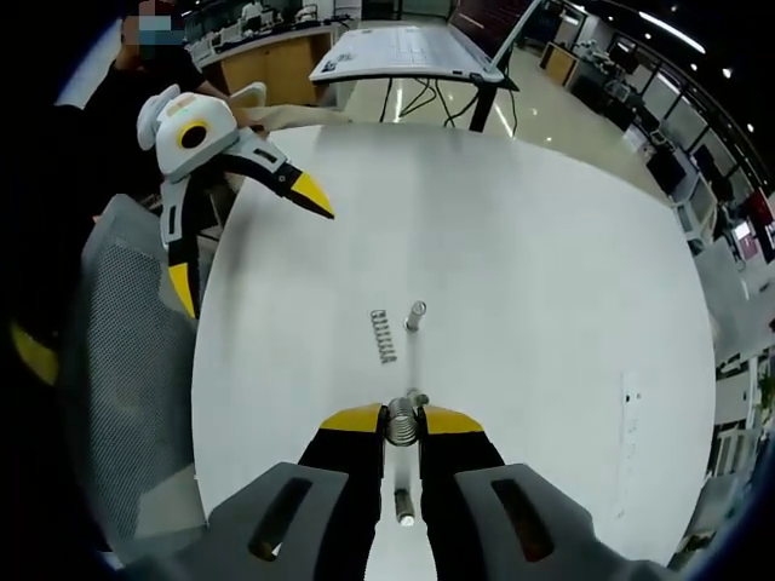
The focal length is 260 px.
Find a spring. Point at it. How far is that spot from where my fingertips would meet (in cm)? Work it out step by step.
Where the fingertips would meet: at (404, 413), depth: about 12.5 cm
Spring: at (380, 326), depth: about 26.1 cm
Forward = object depth - fingertip depth = 26.1 - 12.5 = 13.6 cm
Right of the fingertips: about -2.1 cm
Down from the fingertips: about -3.1 cm
Total distance = sqrt(forward^2 + right^2 + down^2) = sqrt(13.6^2 + (-2.1)^2 + (-3.1)^2) = 14.1 cm
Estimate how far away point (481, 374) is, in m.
0.249
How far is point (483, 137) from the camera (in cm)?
39.4
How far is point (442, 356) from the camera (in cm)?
25.4
